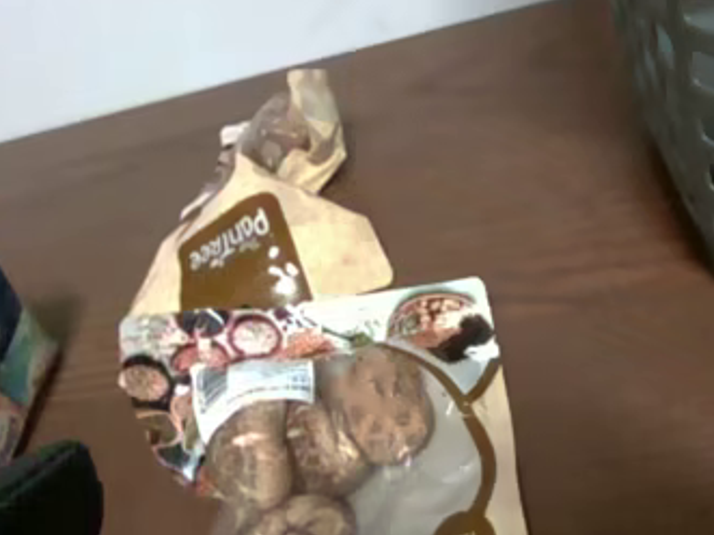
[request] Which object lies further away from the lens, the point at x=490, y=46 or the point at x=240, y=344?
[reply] My answer is the point at x=490, y=46.
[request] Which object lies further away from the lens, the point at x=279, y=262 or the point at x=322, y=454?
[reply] My answer is the point at x=279, y=262.
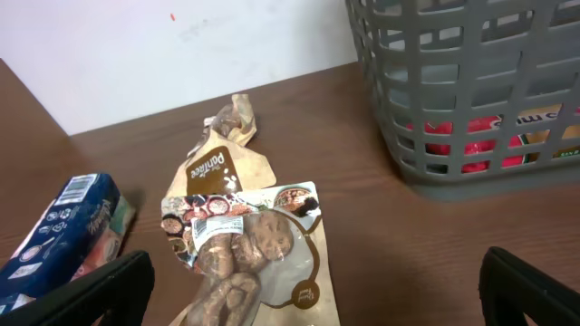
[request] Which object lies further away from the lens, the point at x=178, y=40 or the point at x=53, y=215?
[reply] My answer is the point at x=178, y=40.
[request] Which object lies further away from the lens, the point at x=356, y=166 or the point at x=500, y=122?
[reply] My answer is the point at x=356, y=166.
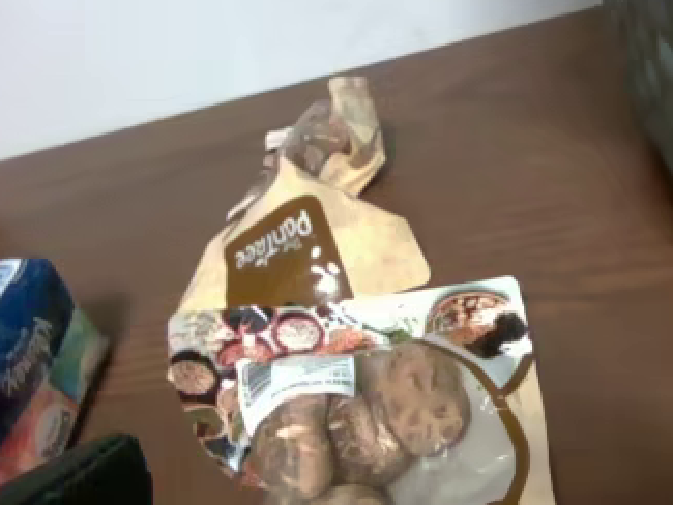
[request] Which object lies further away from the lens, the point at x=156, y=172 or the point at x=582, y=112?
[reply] My answer is the point at x=156, y=172.
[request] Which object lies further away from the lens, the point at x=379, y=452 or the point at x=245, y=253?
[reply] My answer is the point at x=245, y=253.
